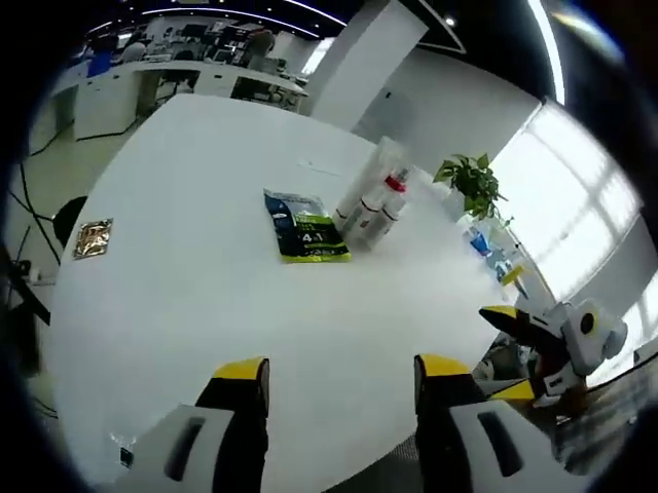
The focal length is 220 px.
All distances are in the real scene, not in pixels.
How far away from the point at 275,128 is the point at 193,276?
1.931 ft

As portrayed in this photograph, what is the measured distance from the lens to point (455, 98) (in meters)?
1.91

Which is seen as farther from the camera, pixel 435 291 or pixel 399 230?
pixel 399 230

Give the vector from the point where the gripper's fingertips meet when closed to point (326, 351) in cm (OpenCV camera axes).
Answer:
(-1.1, 5.5, 10.9)

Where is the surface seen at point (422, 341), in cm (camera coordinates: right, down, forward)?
(13.6, 13.3, 31.9)

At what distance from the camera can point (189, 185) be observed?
0.908ft

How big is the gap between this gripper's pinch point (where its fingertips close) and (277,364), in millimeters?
109

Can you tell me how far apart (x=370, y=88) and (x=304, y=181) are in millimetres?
2592

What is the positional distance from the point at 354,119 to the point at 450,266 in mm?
2641

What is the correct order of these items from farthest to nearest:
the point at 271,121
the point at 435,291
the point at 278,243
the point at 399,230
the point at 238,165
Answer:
the point at 271,121
the point at 399,230
the point at 435,291
the point at 238,165
the point at 278,243

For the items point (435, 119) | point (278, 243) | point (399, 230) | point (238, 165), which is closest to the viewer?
point (278, 243)

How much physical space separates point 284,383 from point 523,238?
97.63 inches

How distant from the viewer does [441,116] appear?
2130 millimetres

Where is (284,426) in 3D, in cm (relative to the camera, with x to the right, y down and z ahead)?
(-5.1, 15.8, 15.6)

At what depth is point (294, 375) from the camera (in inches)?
7.80

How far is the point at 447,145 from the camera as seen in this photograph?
2167 mm

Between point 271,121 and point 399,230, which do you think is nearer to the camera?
point 399,230

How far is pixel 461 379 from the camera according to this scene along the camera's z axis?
0.07 metres

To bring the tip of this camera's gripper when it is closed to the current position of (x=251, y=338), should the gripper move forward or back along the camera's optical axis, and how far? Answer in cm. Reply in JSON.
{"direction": "forward", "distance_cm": 7.6}

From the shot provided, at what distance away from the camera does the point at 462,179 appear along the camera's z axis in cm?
90.6

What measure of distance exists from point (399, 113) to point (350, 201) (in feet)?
10.37

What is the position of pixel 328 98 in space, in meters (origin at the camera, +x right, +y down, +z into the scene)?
(-0.120, -1.914, 2.044)

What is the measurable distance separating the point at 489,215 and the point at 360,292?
3.259 ft

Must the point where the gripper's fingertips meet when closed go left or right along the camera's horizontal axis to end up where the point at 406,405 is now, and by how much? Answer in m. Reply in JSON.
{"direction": "right", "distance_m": 0.092}

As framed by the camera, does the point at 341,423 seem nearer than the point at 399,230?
Yes

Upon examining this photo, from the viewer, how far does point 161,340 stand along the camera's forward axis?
14.5 cm

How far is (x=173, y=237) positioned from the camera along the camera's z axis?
215mm
